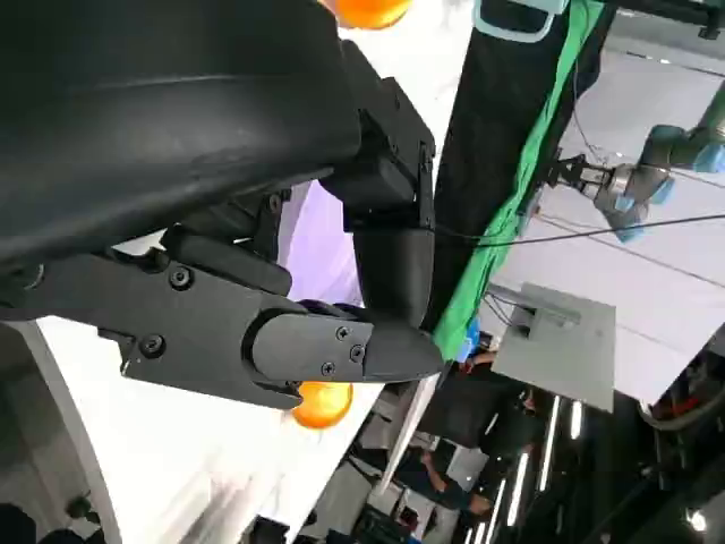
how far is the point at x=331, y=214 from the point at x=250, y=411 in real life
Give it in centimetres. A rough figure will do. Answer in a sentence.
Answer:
The distance separating the point at x=250, y=411 and the point at x=331, y=214 is roughly 17 cm.
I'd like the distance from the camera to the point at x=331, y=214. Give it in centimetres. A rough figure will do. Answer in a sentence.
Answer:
Judging by eye, the point at x=331, y=214 is 33 cm from the camera.
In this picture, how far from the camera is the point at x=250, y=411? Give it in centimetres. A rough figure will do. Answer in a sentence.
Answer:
The distance from the camera to the point at x=250, y=411 is 35 cm.
